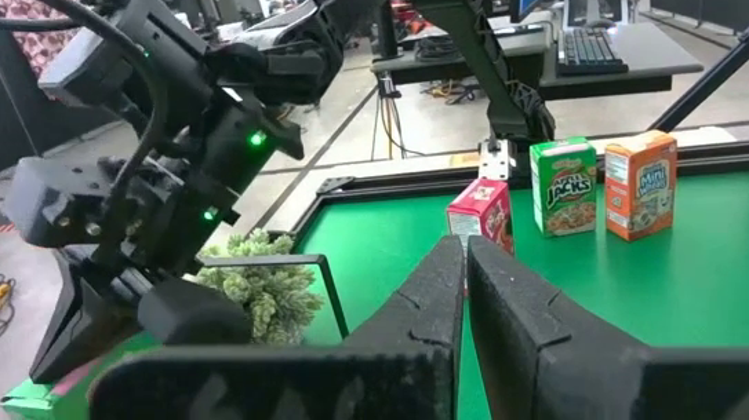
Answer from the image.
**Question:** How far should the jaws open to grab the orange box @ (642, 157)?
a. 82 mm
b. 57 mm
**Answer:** a

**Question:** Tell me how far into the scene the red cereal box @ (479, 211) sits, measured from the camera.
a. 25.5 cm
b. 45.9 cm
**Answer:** b

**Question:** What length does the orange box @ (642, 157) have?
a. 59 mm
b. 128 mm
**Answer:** b

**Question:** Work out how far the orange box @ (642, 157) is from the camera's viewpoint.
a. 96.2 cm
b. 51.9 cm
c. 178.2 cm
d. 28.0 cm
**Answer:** b

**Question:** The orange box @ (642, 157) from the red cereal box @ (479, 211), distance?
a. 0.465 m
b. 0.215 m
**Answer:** b

